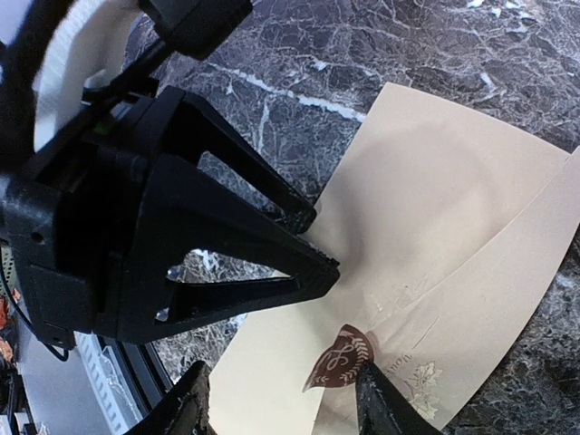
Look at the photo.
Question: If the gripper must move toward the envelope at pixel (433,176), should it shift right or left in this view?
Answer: Right

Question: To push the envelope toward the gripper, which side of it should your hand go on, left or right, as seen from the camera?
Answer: Right

